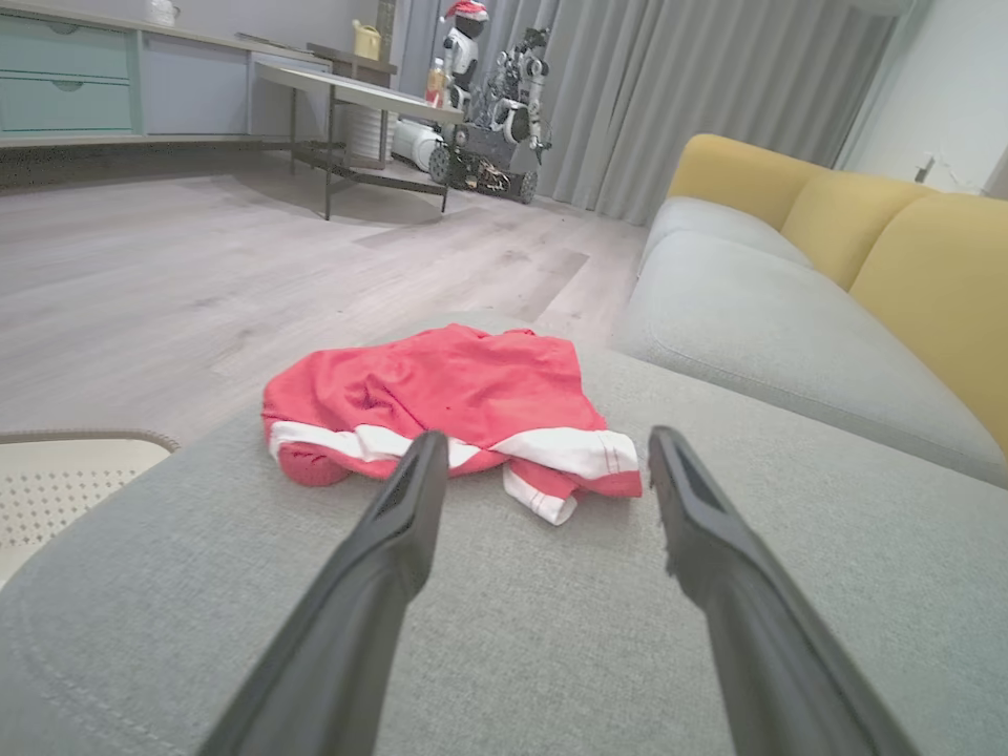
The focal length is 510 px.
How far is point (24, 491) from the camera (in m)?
0.534
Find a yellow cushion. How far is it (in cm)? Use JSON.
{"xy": [734, 174], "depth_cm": 268.5}
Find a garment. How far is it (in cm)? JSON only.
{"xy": [482, 386], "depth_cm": 32.1}
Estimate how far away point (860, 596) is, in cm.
29.1
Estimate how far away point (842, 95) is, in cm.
311.0
